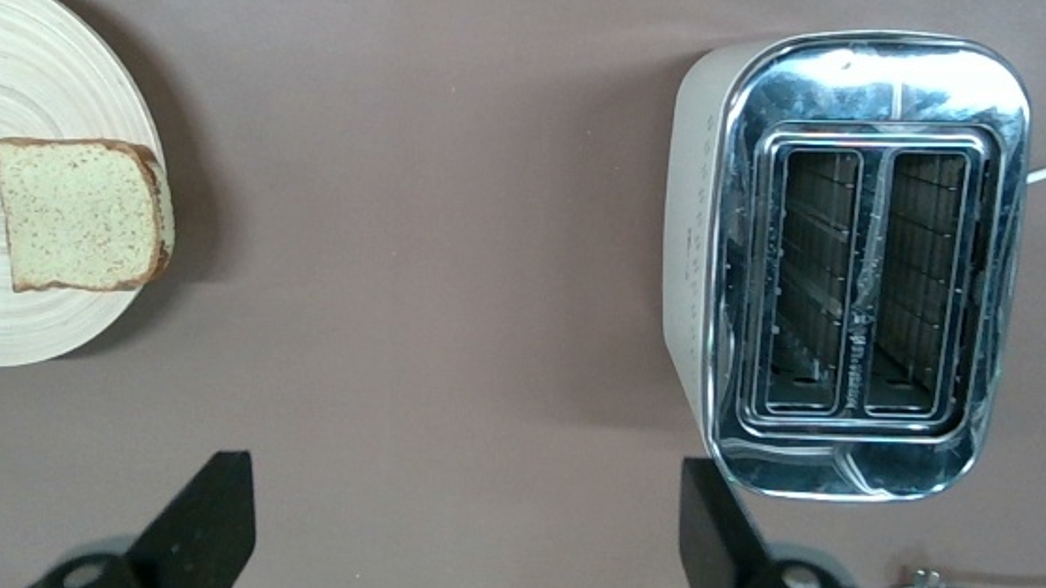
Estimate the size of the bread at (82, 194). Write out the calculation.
Actual size ≈ 11.0 cm
Opposite edges: (81, 140), (84, 288)
Size in pixels = √((84 - 81)² + (288 - 140)²) = 148 px
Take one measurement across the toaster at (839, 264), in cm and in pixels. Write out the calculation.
Actual size ≈ 24.4 cm
Opposite edges: (822, 496), (858, 32)
Size in pixels = √((858 - 822)² + (496 - 32)²) = 465 px
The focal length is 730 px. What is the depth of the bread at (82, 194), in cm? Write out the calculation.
Depth = focal length · actual size / size in pixels = 730 · 11.0 / 148 = 54.3 cm
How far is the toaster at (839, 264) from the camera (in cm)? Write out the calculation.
Depth = focal length · actual size / size in pixels = 730 · 24.4 / 465 = 38.3 cm
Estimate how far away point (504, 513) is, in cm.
60.2
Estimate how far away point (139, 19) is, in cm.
54.4
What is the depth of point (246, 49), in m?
0.543
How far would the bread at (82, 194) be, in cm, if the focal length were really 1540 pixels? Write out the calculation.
Depth = focal length · actual size / size in pixels = 1540 · 11.0 / 148 = 114.5 cm
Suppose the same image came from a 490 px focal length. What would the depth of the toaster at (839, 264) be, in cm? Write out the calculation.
Depth = focal length · actual size / size in pixels = 490 · 24.4 / 465 = 25.7 cm
